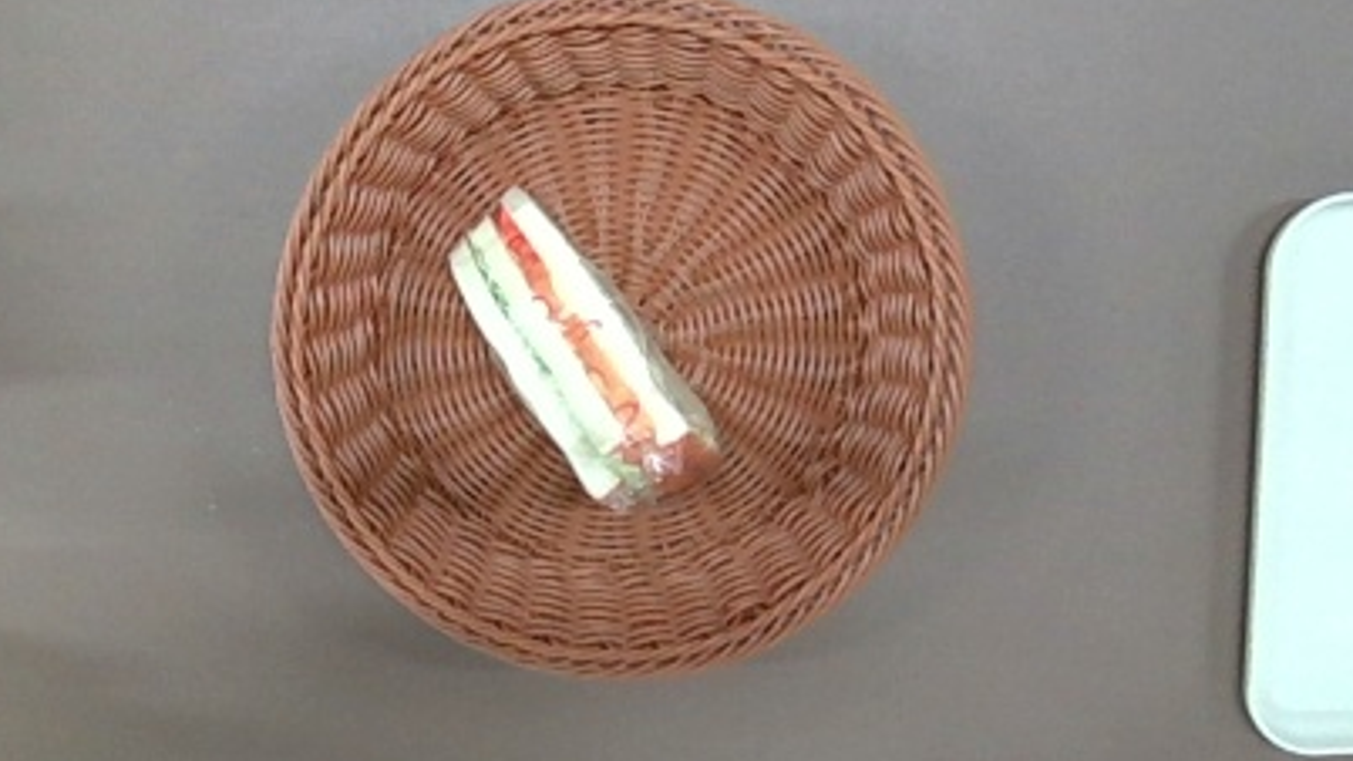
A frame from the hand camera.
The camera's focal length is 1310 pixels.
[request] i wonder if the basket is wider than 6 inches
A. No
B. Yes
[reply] B.
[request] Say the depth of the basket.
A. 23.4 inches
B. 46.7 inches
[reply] A.
